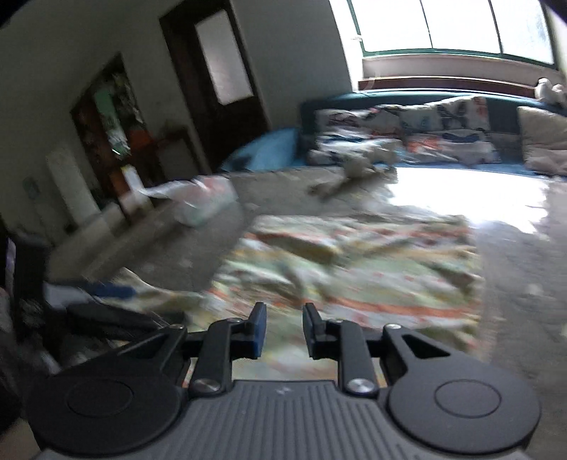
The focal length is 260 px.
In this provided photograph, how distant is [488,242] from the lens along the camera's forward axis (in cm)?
26.5

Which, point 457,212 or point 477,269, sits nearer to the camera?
point 477,269

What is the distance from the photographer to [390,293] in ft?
0.84

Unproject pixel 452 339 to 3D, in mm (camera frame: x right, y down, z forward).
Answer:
(148, 83, 185)

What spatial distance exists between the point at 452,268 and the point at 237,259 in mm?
282

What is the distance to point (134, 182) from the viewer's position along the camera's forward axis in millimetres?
3827

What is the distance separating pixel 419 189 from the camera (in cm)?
41.5

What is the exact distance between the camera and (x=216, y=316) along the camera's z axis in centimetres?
28.5

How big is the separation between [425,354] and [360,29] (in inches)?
107.90

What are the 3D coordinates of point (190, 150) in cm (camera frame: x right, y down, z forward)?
(-100.8, -102.4, 260.1)

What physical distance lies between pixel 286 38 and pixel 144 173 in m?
2.10

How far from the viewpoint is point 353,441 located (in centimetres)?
3.8

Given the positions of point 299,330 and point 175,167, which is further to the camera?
point 175,167

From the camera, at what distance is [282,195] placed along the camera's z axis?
52.2 cm

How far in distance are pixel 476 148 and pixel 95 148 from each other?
5.02 m

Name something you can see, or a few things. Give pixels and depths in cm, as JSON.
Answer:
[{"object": "blurred shirt", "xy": [354, 269], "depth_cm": 29.9}]

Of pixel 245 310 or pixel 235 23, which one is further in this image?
pixel 235 23

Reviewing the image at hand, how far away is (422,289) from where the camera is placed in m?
0.25
